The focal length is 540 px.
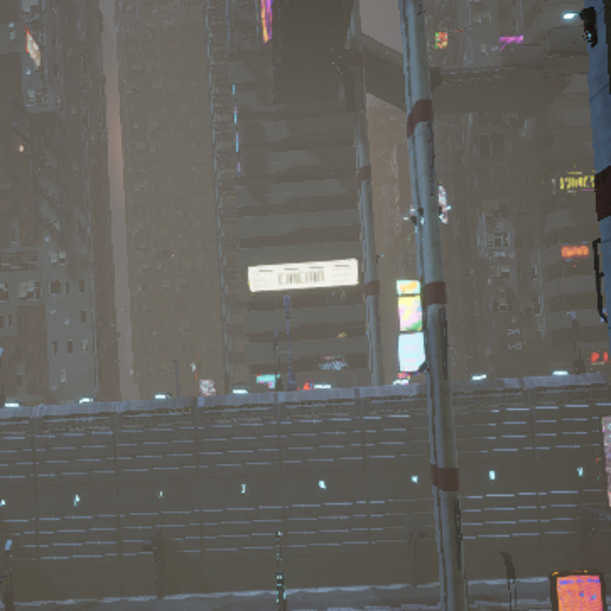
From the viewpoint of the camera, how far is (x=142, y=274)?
3083 inches

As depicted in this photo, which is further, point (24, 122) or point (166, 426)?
point (24, 122)

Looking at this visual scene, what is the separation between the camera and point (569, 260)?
5129 centimetres

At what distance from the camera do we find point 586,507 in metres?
38.0

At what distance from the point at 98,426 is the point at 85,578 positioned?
11017 mm

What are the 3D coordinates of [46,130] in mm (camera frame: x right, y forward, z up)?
(-25366, 52523, 16725)

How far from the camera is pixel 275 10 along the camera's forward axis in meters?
42.3

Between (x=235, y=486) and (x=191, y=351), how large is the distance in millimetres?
40294

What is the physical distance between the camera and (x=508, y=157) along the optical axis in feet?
183

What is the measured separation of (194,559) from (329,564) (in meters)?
9.70

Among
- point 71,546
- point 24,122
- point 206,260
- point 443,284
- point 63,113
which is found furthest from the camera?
point 206,260

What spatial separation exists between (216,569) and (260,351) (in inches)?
795

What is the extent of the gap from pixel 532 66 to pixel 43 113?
1685 inches

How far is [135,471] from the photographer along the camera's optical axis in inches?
1457

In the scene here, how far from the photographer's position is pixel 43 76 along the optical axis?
172ft

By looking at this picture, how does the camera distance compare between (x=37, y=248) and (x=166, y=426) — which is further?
(x=37, y=248)

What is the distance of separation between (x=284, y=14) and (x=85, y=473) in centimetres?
3614

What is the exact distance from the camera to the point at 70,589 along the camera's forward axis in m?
35.6

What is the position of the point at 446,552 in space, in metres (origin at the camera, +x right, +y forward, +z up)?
(6.75, 25.74, -12.08)

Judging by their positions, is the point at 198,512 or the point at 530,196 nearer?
the point at 198,512

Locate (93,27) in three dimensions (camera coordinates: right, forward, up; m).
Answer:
(-24.36, 63.23, 31.10)

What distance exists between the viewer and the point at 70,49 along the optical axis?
2222 inches

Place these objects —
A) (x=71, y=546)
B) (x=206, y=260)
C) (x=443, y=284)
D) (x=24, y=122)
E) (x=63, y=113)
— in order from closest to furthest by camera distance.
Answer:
1. (x=443, y=284)
2. (x=71, y=546)
3. (x=24, y=122)
4. (x=63, y=113)
5. (x=206, y=260)
